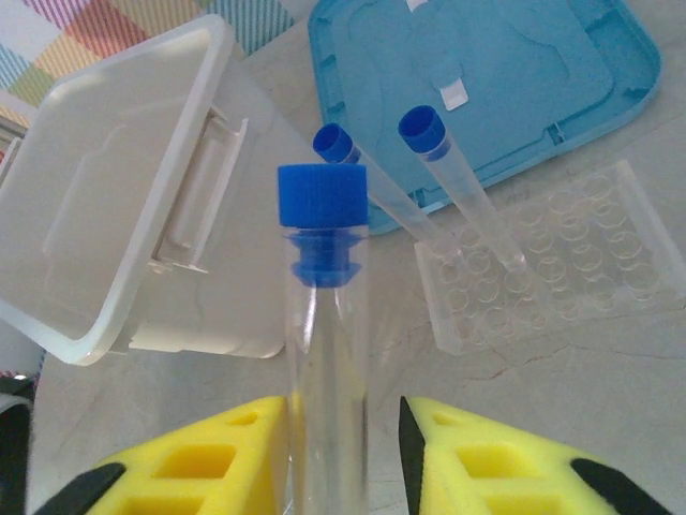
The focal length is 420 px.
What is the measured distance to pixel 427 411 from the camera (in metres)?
0.081

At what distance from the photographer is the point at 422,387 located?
29.2 centimetres

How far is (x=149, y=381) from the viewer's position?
18.44 inches

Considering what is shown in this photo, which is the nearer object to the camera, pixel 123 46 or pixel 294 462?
pixel 294 462

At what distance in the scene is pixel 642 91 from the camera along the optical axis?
0.266 meters

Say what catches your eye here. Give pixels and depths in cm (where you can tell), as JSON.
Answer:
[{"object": "clear rack", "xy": [557, 267]}, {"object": "blue cap", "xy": [323, 195], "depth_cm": 7.0}, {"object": "thin clear tube", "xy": [325, 354]}]

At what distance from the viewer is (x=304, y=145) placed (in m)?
0.357

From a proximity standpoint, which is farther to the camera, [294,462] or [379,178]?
[379,178]

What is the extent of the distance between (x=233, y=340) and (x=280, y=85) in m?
0.338

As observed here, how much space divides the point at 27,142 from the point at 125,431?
1.080 feet

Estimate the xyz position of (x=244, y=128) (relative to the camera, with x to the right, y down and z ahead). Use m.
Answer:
(-0.055, -0.078, 0.250)

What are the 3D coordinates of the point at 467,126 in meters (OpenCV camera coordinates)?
(0.103, -0.106, 0.334)

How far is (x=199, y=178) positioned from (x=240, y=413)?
20.5 centimetres

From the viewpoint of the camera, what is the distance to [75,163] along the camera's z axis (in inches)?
18.59

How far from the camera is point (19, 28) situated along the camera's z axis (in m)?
0.550

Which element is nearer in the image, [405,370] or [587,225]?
[587,225]

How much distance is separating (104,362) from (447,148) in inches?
20.97

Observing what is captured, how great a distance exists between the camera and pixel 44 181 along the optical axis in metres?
0.453
